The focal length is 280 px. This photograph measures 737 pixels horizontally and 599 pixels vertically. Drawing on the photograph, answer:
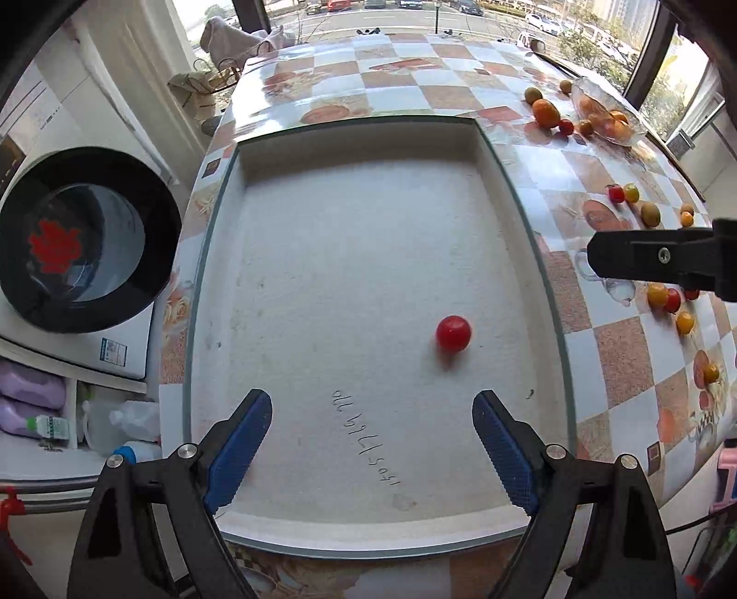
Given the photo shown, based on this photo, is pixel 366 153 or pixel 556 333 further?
pixel 366 153

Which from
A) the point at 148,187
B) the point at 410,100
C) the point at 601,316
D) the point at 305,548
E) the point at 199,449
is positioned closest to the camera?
the point at 199,449

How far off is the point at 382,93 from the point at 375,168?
0.149 meters

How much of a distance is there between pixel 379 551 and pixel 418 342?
0.389ft

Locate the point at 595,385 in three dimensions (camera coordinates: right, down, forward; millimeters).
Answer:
(158, 50, 150)

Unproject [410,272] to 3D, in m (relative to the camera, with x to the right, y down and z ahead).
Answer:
(0.025, -0.027, 0.179)

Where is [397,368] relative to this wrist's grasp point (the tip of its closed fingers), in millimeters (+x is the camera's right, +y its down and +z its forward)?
(15, -4, 29)

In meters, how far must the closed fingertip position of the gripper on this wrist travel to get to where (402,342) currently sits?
0.043

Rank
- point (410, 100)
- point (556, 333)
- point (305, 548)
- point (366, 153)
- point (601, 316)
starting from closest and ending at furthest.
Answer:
point (305, 548) → point (556, 333) → point (601, 316) → point (366, 153) → point (410, 100)

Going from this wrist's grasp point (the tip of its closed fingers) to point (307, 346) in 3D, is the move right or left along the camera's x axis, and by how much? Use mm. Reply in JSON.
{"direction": "left", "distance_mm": 38}

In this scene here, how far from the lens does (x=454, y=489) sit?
136 millimetres

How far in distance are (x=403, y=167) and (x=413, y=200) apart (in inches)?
1.50

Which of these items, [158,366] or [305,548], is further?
[158,366]

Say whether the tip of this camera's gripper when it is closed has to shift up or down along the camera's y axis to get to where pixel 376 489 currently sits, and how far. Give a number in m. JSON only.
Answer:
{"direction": "down", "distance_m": 0.063}

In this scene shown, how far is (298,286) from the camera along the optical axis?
0.181 metres

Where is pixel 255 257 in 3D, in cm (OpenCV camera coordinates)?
(-8.4, -4.2, 19.2)

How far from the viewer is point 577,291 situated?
0.172m

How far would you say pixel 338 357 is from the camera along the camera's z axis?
6.46 inches

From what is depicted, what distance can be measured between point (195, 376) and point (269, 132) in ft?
0.850

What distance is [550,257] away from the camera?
0.181 metres

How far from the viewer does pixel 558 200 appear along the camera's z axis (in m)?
0.198

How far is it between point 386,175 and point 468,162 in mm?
75

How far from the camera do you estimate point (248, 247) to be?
196 millimetres

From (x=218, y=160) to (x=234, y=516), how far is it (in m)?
0.326

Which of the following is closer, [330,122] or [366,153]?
[330,122]

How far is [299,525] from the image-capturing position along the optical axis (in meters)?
0.132

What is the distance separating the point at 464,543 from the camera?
0.331ft
